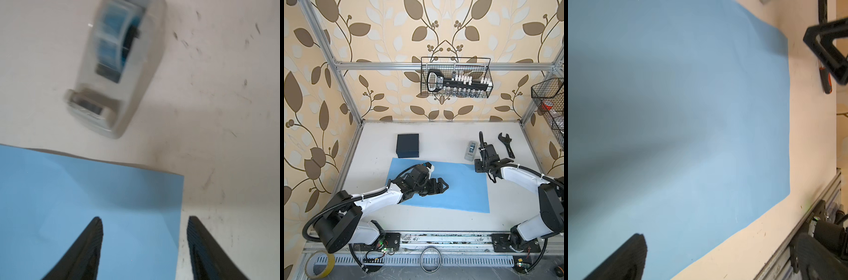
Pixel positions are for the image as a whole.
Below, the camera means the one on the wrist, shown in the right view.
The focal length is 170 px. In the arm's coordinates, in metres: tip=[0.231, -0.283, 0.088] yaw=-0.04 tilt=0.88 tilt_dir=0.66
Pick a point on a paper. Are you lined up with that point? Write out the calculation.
Paper: at (691, 129)
Where the gripper would land if it went straight down: (662, 212)
Error right in the picture ≈ 0.024 m
Error up in the picture ≈ 0.073 m
Picture right, in the arm's axes = (cos(yaw), sin(yaw)) = (cos(-0.04), sin(-0.04)) = (0.999, -0.040)
Picture up, in the arm's axes = (-sin(yaw), cos(yaw)) = (0.040, 0.999)
Move = error right * picture right + error up * picture up = 0.024 * (0.999, -0.040) + 0.073 * (0.040, 0.999) = (0.027, 0.072) m
New position = tip + move = (0.231, -0.283) + (0.027, 0.072) = (0.258, -0.211) m
Length of the move = sqrt(0.027^2 + 0.072^2) = 0.077 m
Lined up (within 0.02 m)? 0.077 >= 0.02, so no
